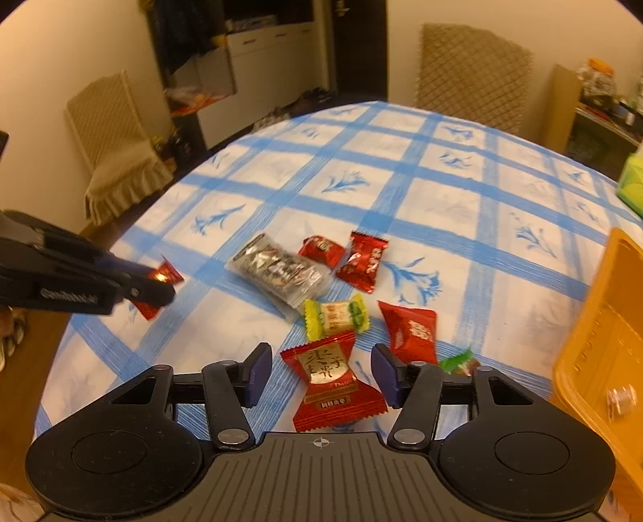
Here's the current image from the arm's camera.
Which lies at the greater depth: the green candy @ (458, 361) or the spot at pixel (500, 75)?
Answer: The spot at pixel (500, 75).
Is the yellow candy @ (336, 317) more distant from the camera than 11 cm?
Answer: Yep.
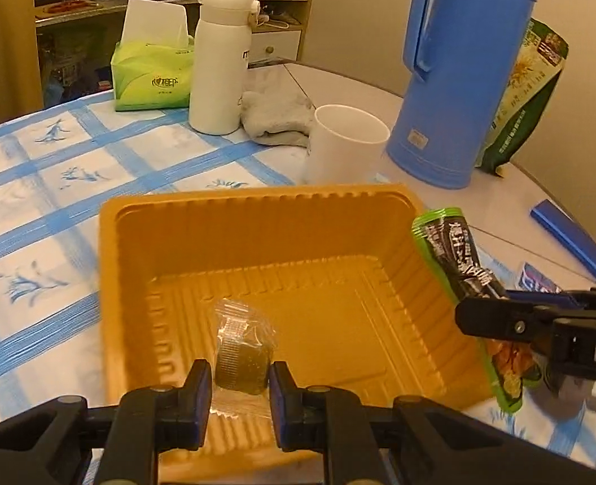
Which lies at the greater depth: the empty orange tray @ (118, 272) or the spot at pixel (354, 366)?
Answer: The spot at pixel (354, 366).
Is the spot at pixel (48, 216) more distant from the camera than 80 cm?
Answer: Nope.
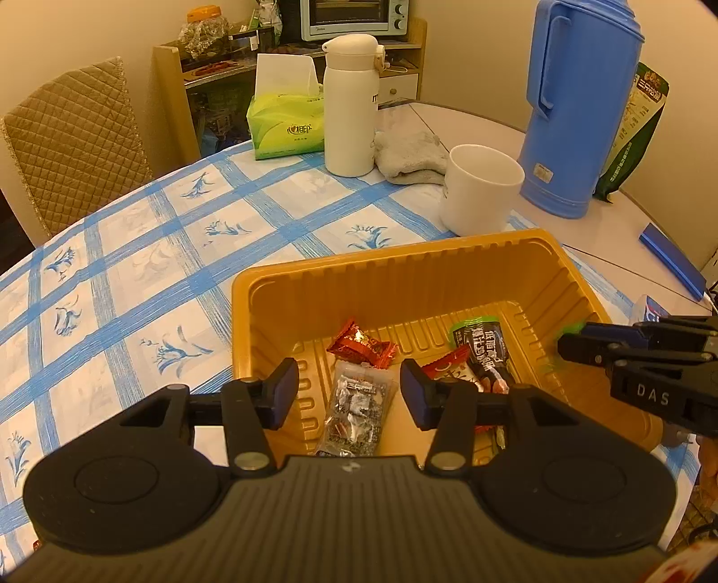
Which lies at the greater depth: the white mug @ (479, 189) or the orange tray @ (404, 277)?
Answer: The white mug.
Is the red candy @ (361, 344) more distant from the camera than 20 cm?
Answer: Yep.
